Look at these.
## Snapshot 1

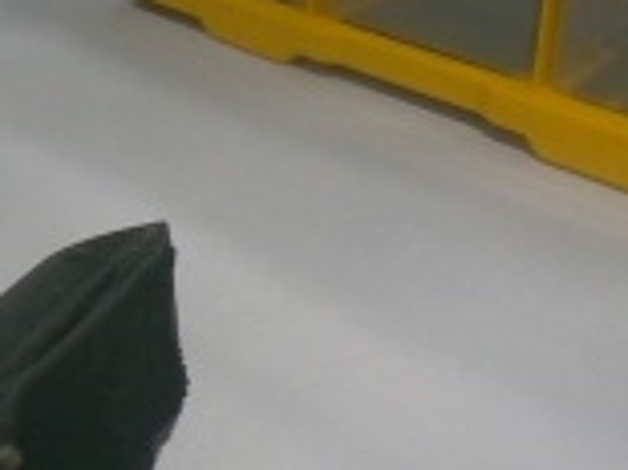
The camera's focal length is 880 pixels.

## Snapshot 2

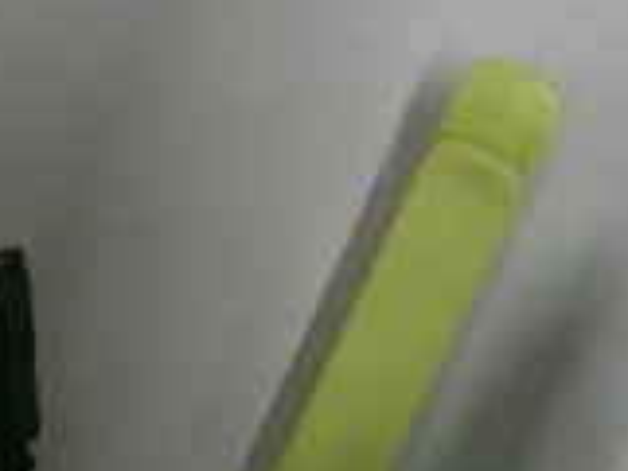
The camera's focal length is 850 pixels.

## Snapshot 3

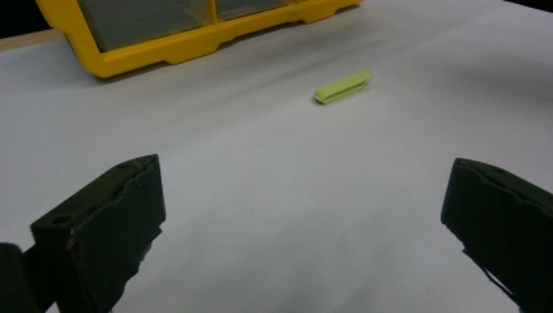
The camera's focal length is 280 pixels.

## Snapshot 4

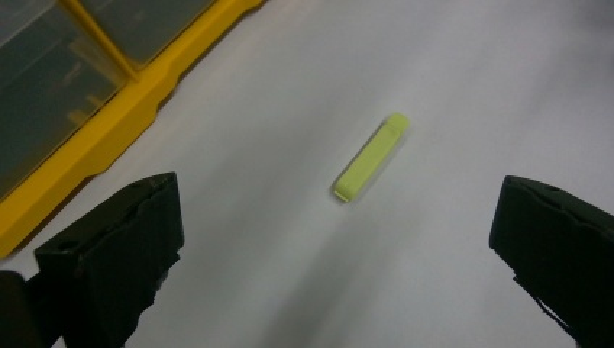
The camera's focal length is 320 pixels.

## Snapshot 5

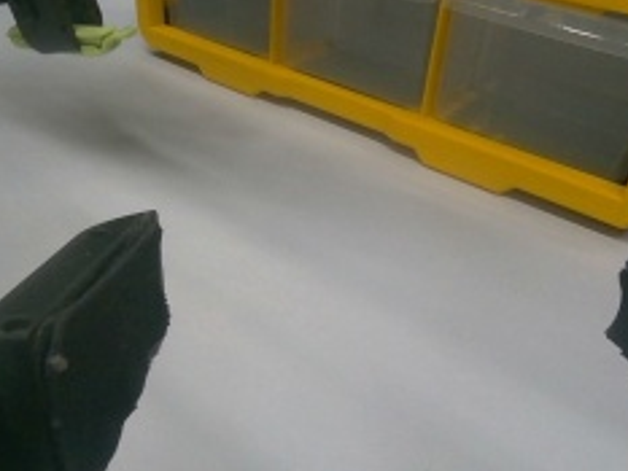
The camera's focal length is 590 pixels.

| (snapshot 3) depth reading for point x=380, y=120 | 24.3 cm. |
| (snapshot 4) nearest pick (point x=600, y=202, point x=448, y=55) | Point x=600, y=202. |
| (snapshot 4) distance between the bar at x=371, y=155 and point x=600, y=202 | 14.2 cm. |
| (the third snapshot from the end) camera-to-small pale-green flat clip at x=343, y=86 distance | 26.1 cm. |
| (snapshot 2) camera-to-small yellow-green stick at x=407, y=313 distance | 10.8 cm. |
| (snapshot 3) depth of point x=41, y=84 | 26.9 cm. |
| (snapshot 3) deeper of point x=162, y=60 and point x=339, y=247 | Point x=162, y=60. |
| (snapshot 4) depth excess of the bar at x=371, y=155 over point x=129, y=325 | 13.0 cm. |
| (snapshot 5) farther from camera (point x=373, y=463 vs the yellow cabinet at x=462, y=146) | The yellow cabinet at x=462, y=146. |
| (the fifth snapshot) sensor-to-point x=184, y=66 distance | 46.2 cm. |
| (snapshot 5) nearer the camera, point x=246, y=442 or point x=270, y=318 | Point x=246, y=442. |
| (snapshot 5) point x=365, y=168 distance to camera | 34.5 cm. |
